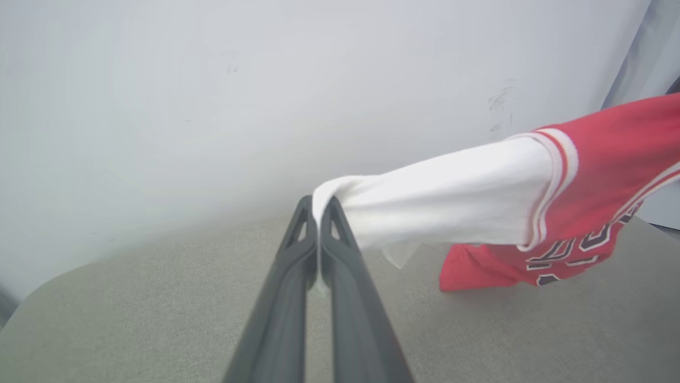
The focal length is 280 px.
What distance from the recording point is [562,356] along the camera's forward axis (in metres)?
0.338

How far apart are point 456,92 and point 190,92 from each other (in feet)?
2.142

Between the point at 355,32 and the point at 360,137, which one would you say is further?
the point at 360,137

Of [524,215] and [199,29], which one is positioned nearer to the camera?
[524,215]

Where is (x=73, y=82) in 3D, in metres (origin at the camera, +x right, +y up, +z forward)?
(-0.467, 0.191, 0.456)

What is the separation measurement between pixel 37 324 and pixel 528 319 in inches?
26.55

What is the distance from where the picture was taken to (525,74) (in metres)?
0.821

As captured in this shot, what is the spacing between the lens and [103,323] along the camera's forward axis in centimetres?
36.4

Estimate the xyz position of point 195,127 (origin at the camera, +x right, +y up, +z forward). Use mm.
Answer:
(-301, 133, 571)

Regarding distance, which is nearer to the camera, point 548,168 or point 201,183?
point 548,168

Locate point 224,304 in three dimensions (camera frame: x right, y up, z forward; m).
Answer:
(-0.159, -0.155, 0.385)

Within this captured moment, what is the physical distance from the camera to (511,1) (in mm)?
682

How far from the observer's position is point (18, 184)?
0.501 metres

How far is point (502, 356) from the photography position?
0.336 metres

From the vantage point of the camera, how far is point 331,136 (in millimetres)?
694

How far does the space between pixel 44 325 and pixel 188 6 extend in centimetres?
54.4

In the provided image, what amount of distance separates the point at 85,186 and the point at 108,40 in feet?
0.978

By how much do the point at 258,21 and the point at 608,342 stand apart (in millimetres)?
727

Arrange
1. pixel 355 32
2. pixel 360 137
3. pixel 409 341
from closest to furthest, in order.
pixel 409 341, pixel 355 32, pixel 360 137

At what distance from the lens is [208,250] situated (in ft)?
1.573

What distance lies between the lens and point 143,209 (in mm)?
620

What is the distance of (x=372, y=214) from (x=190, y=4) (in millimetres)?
554

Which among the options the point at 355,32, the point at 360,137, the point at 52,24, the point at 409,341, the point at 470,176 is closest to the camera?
the point at 470,176
